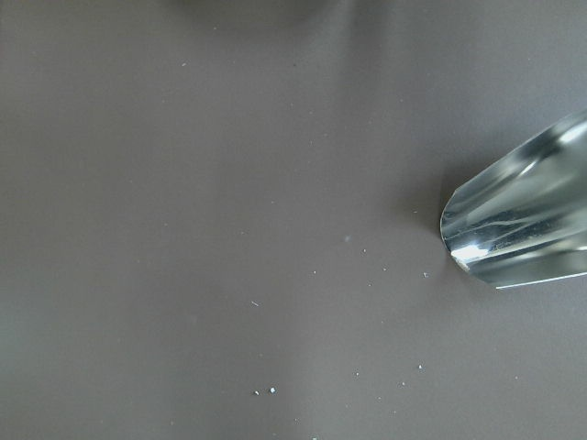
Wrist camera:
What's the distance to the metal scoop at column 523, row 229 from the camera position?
26.6 cm.
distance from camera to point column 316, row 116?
29.4 cm.
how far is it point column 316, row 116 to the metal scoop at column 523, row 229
15.2 cm.
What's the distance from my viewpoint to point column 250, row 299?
29.5 cm.
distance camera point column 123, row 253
29.9 cm.
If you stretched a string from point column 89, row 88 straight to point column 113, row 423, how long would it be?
23.9 cm.
